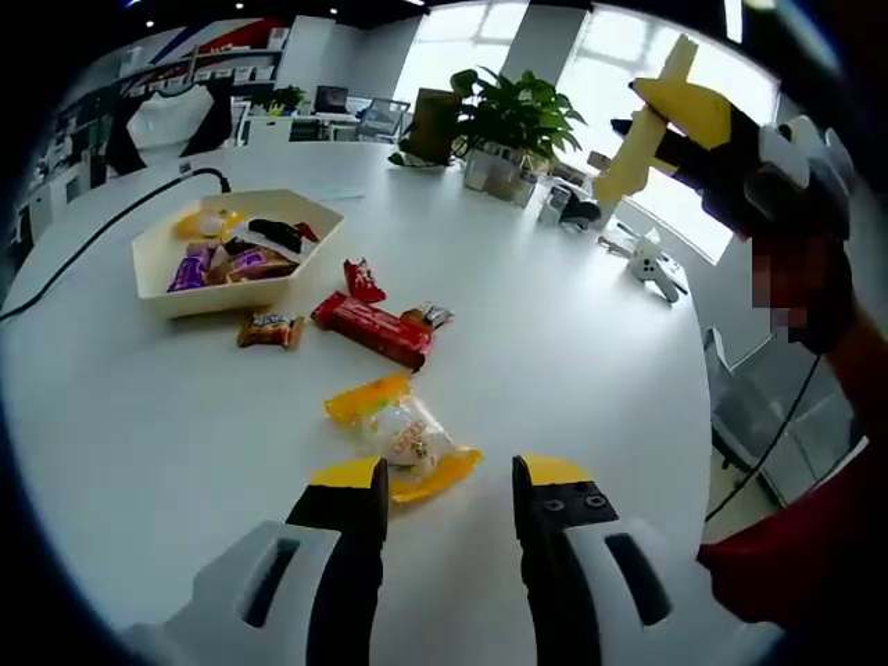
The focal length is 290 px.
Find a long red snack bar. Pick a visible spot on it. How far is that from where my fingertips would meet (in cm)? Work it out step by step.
Where the fingertips would meet: pixel (447, 441), depth ≈ 12.4 cm
Long red snack bar: pixel (403, 340), depth ≈ 18.0 cm
Ahead = object depth - fingertip depth = 18.0 - 12.4 = 5.6 cm
Right of the fingertips ≈ -2.8 cm
Down from the fingertips ≈ -4.4 cm
Total distance = √(ahead² + right² + down²) = √(5.6² + (-2.8)² + (-4.4)²) = 7.7 cm
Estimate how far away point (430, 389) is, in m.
0.177
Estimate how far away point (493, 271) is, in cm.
32.7
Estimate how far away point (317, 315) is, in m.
0.181
